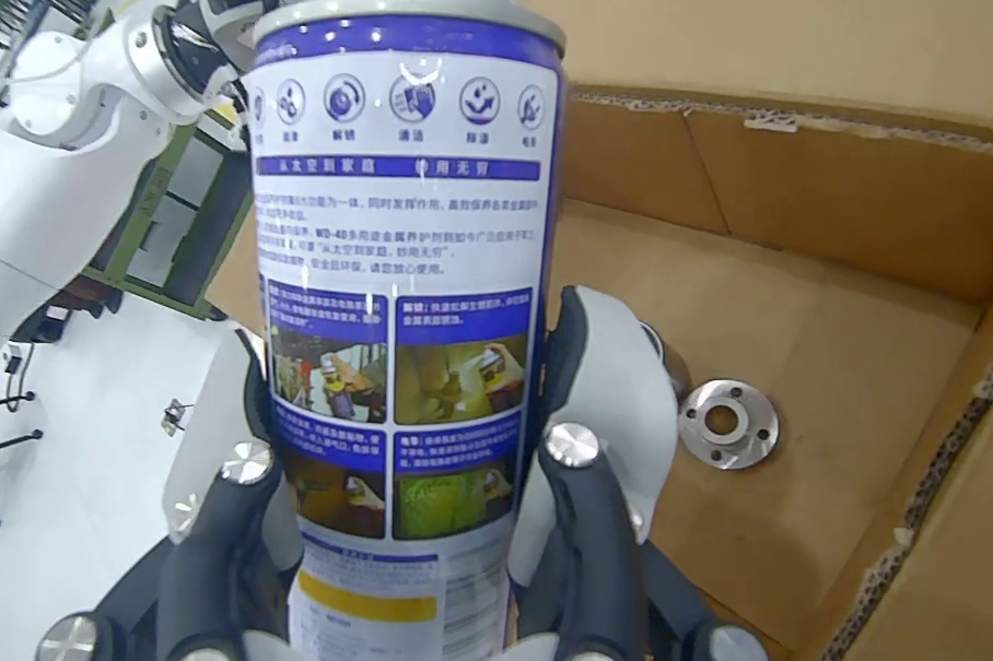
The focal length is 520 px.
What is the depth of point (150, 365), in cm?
213.2
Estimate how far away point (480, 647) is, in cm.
11.1
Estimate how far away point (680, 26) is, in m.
0.24
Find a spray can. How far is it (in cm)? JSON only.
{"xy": [407, 94], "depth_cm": 7.8}
